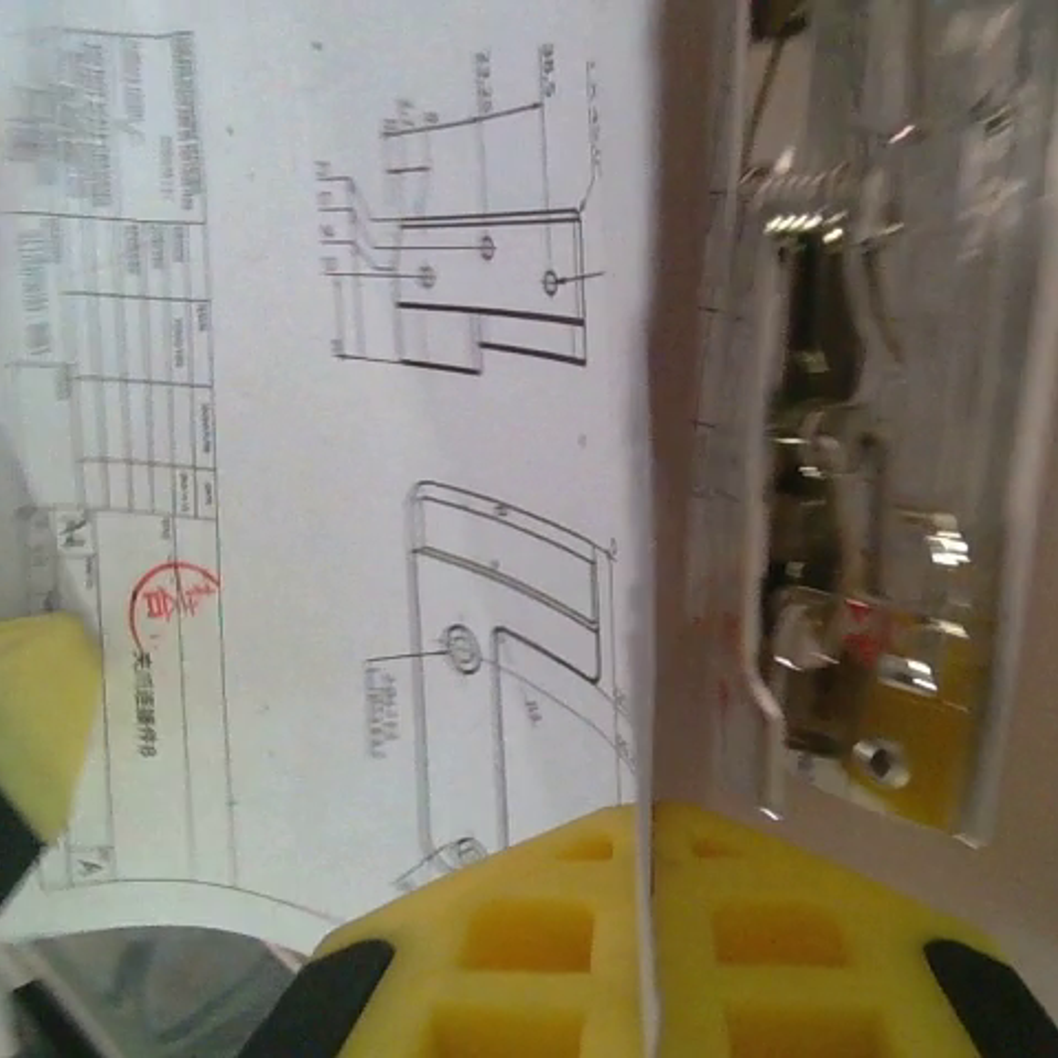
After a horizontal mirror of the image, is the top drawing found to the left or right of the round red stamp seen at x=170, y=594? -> left
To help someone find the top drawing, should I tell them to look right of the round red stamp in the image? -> yes
